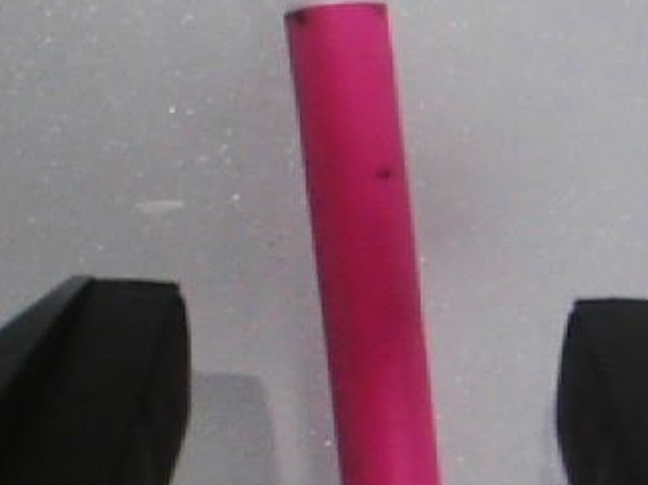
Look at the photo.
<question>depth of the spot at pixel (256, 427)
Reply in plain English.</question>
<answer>Its depth is about 16.6 centimetres.</answer>
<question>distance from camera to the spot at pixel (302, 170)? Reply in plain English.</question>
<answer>Estimated at 16.0 centimetres.</answer>
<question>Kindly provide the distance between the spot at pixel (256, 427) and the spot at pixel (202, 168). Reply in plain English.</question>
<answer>Looks like 4.3 centimetres.</answer>
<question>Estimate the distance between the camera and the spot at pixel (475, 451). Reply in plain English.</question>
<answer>Looks like 16.6 centimetres.</answer>
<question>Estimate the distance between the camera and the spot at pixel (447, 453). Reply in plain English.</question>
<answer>Looks like 16.6 centimetres.</answer>
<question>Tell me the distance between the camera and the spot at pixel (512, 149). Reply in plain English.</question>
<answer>16.0 centimetres from the camera.</answer>
